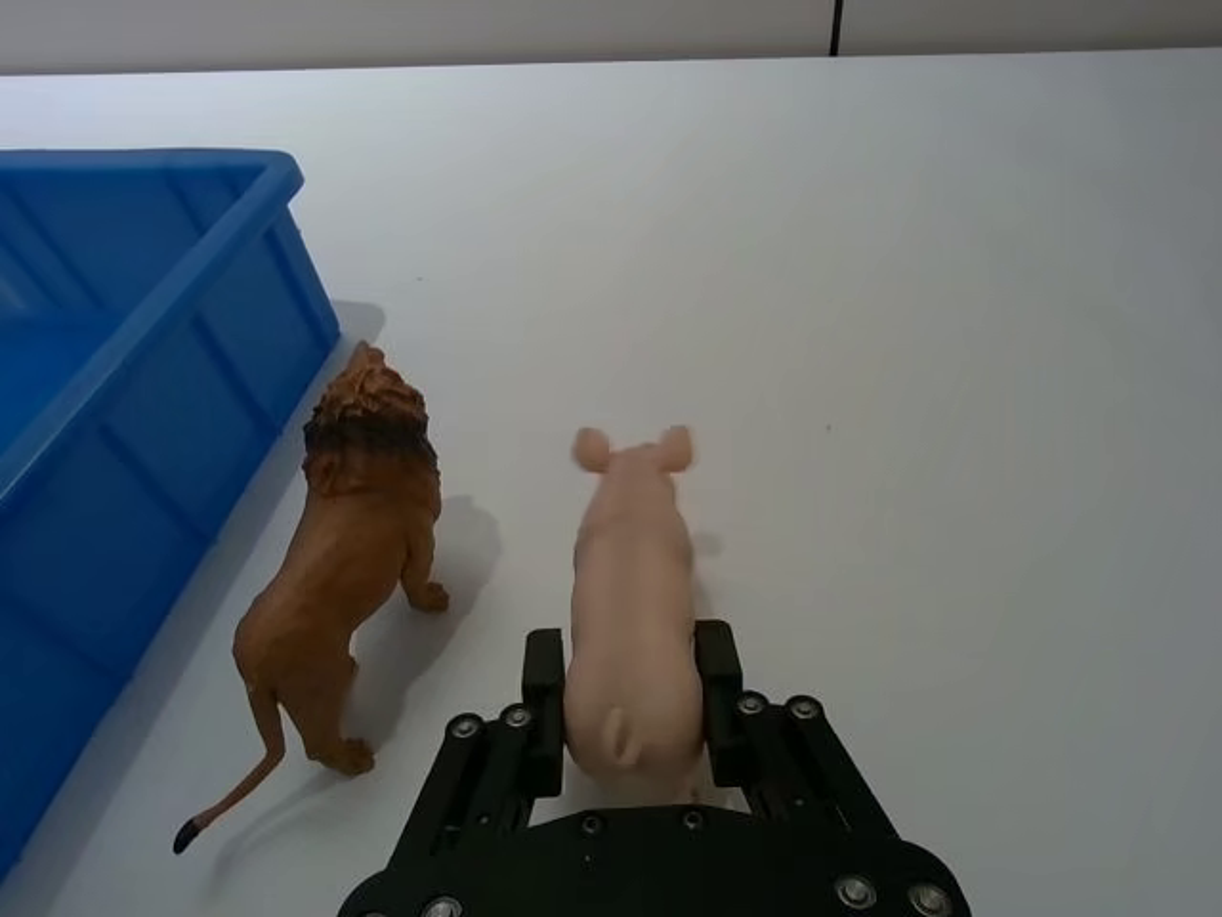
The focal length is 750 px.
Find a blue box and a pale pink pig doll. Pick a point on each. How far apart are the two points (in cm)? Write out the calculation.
Blue box: at (115, 438), depth ≈ 19.7 cm
Pale pink pig doll: at (634, 608), depth ≈ 16.2 cm
Difference in the image plane ≈ 14.1 cm
Depth difference = 19.7 - 16.2 = 3.5 cm
Distance = √(difference in the image plane² + depth difference²) = √(14.1² + 3.5²) = 14.5 cm
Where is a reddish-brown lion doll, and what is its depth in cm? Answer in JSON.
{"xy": [356, 556], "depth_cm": 17.6}
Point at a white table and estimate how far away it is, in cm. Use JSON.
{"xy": [957, 289], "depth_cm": 28.5}
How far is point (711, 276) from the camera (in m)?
0.31
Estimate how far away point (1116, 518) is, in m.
0.22
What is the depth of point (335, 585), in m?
0.17
